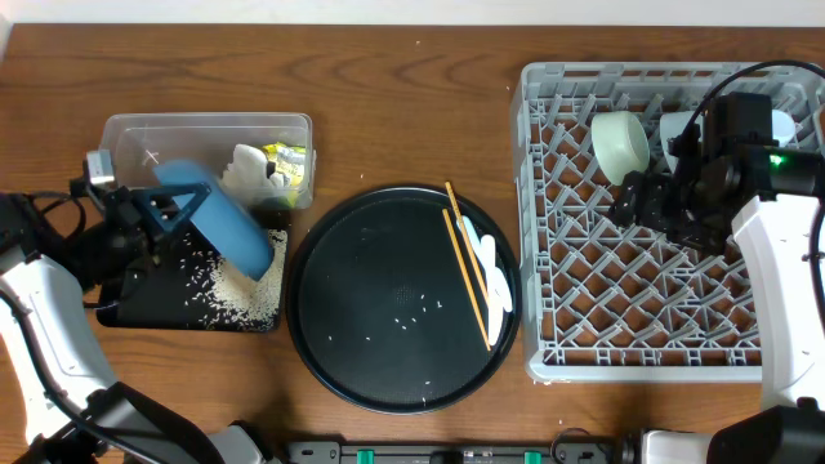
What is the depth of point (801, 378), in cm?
41.4
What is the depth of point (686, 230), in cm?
65.3
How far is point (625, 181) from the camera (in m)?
0.70
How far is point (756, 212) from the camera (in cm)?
48.7
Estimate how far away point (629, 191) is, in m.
0.70
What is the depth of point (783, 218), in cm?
47.6
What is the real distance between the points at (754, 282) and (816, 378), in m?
0.10
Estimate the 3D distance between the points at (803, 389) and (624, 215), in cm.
31.9
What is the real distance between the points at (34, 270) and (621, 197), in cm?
60.7
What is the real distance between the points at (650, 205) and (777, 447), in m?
0.33
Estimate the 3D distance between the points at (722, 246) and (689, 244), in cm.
5.2
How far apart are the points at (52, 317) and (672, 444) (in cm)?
60.0
